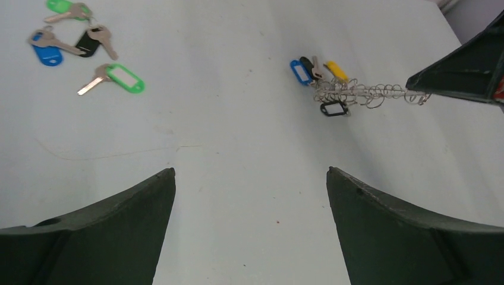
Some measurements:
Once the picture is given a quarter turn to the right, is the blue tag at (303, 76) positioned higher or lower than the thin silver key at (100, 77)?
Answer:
lower
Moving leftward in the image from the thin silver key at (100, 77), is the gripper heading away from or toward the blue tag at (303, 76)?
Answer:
away from
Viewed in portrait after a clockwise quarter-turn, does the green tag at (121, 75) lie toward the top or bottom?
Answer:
top
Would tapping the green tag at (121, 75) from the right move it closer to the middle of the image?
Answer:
no
